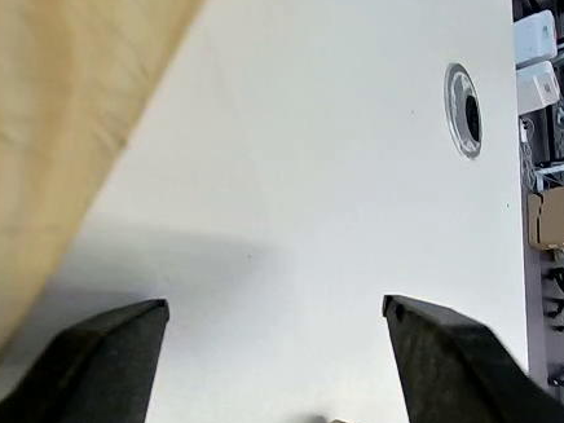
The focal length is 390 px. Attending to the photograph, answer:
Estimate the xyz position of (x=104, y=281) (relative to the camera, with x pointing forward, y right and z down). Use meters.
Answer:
(0.090, -0.041, 0.016)

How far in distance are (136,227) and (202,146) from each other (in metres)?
0.032

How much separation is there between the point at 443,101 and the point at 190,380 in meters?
0.229

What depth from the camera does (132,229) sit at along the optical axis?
0.098 m

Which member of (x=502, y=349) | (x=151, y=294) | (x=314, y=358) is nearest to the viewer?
(x=502, y=349)

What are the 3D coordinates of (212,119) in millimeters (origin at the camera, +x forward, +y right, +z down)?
(120, -20, -26)

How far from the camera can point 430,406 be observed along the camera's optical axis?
0.071 m

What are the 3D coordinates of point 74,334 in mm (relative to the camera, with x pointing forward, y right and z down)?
(67, -36, 21)

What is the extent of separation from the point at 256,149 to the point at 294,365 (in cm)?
7.6

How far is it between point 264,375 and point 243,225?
0.050m

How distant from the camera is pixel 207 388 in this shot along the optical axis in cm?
10.8

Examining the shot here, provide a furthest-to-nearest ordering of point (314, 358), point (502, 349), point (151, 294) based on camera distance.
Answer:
point (314, 358) > point (151, 294) > point (502, 349)

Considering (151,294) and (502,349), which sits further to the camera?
(151,294)

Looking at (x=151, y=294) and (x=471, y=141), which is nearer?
(x=151, y=294)

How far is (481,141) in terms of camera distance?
30.4cm

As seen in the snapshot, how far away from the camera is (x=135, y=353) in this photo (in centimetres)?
7.5

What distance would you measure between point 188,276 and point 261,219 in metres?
0.034

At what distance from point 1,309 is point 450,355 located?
0.278ft

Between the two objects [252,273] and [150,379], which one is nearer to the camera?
[150,379]

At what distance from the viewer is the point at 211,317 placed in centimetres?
11.2

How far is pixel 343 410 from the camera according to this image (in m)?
0.150

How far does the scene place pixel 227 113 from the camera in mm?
124

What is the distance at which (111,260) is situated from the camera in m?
0.092
